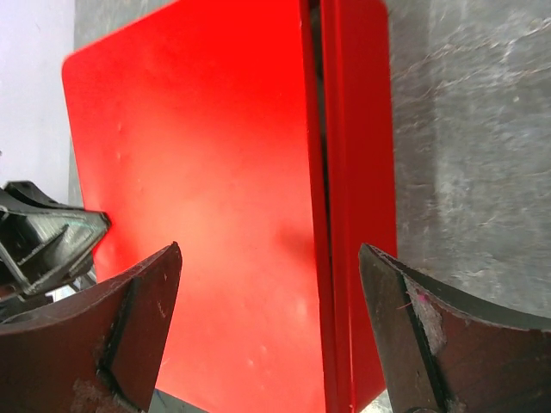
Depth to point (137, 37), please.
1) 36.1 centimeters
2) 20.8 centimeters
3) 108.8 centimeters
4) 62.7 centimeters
2) 20.8 centimeters
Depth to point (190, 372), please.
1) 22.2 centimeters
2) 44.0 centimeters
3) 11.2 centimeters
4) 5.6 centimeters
1) 22.2 centimeters
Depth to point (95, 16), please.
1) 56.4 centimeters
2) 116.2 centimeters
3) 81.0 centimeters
1) 56.4 centimeters
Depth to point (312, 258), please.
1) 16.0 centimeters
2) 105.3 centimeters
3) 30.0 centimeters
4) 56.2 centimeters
1) 16.0 centimeters
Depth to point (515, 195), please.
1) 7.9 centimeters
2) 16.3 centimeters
2) 16.3 centimeters
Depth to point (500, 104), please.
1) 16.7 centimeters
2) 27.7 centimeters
1) 16.7 centimeters
